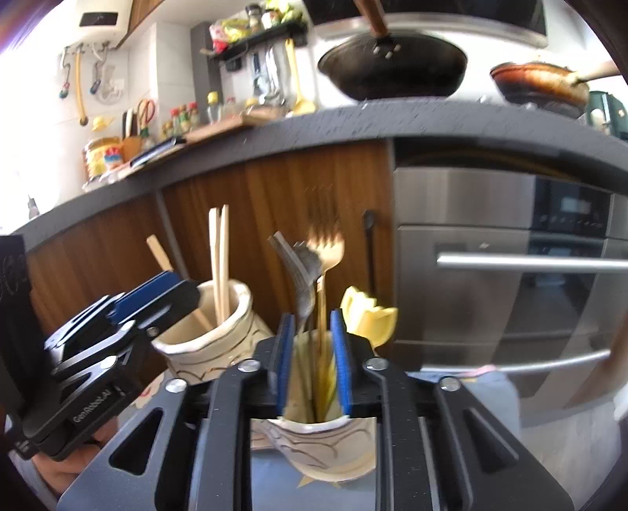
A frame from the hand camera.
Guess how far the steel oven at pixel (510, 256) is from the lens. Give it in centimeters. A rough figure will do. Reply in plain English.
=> The distance from the camera to the steel oven at pixel (510, 256) is 23 centimeters.
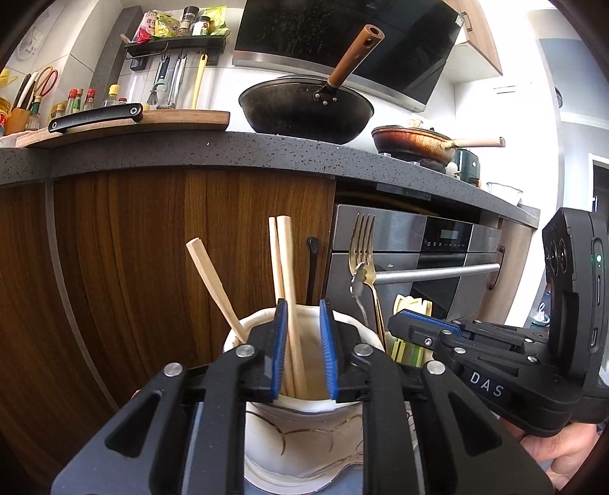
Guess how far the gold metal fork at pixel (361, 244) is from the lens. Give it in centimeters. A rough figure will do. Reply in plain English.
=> The distance from the camera to the gold metal fork at pixel (361, 244) is 19 centimeters.
